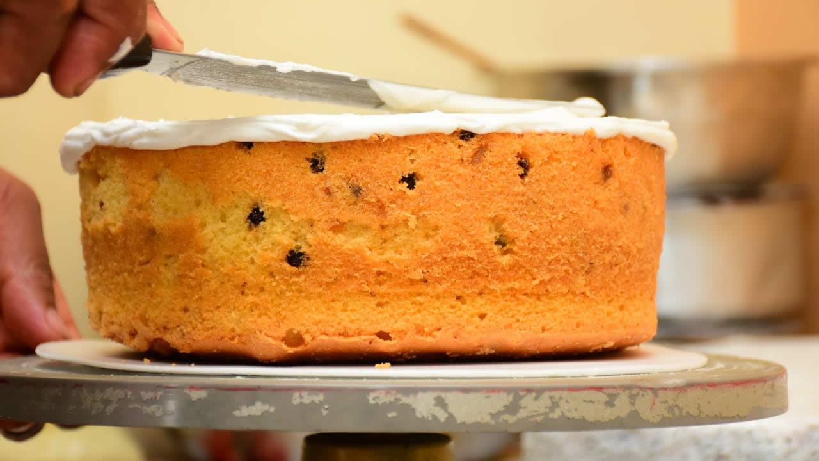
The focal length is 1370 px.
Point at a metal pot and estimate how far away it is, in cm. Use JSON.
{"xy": [695, 107], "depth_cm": 101.5}
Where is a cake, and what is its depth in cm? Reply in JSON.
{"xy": [371, 235], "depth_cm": 49.3}
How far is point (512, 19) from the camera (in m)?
1.173
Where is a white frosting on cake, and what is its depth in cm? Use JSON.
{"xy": [345, 127], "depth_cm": 48.0}
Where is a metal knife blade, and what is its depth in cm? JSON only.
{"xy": [322, 86], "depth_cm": 49.7}
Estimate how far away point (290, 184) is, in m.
0.490
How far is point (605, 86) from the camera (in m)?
1.008
